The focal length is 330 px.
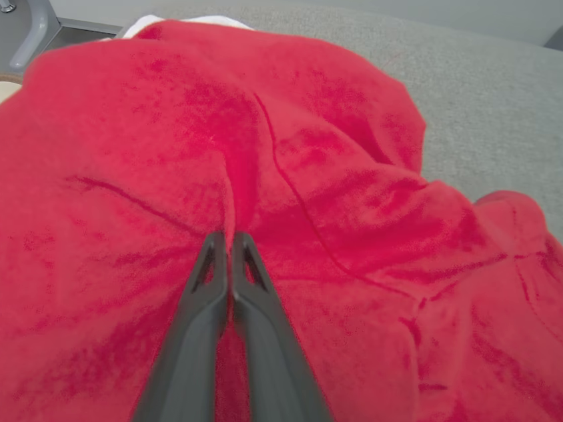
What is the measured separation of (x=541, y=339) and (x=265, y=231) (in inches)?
4.73

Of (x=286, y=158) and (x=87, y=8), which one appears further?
(x=87, y=8)

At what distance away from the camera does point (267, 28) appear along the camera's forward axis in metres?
0.251

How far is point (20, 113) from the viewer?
0.108 metres

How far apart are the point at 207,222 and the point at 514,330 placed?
0.128m

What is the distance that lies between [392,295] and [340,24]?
22.5 cm

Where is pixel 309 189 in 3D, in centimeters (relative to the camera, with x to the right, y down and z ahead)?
(0.9, -0.7, 10.9)

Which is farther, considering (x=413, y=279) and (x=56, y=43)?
(x=56, y=43)

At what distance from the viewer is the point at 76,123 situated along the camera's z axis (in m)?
0.105

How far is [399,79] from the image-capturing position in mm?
229

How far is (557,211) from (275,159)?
0.170 metres

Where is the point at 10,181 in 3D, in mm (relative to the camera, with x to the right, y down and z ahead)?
(-99, -11, 108)

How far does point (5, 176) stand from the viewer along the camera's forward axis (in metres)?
0.108

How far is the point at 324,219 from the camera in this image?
114 millimetres

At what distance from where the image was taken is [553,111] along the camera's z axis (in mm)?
234

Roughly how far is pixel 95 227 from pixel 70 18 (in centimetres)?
78.7

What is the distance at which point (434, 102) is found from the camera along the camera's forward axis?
0.221 m

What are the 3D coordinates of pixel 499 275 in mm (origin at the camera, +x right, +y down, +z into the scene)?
(90, 27, 145)

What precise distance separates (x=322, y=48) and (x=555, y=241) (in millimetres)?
135

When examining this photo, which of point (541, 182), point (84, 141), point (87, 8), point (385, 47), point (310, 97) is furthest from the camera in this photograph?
point (87, 8)

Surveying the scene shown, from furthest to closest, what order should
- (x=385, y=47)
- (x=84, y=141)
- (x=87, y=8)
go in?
(x=87, y=8), (x=385, y=47), (x=84, y=141)

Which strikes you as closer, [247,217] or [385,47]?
[247,217]

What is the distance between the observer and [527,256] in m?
0.156
